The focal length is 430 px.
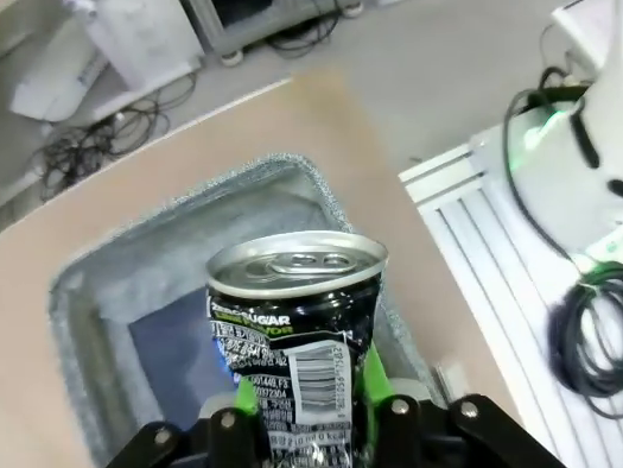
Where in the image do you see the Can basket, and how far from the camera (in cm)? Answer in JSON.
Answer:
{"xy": [113, 279], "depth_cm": 32.1}

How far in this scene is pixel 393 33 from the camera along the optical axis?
1.455 metres

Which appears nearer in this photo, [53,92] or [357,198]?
[357,198]

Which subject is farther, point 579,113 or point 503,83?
point 503,83

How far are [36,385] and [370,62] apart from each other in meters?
1.393

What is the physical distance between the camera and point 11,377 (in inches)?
13.35

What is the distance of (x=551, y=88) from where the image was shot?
474mm

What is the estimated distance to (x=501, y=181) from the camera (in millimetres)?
489

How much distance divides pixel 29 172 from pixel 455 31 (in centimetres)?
171.6

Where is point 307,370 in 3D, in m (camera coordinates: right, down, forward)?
(-0.001, 0.035, 0.107)

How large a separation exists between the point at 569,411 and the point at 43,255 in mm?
597

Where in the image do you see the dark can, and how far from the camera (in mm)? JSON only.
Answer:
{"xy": [297, 351], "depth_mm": 107}

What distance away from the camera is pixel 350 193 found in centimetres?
36.1

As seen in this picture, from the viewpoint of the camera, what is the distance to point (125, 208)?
0.378 meters

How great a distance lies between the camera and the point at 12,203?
140.2 centimetres

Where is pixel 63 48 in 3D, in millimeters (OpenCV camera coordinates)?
(-1100, -849, 1585)

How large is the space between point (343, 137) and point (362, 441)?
0.305m

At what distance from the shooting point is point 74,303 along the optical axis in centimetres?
28.9

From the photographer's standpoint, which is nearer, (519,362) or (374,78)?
(519,362)
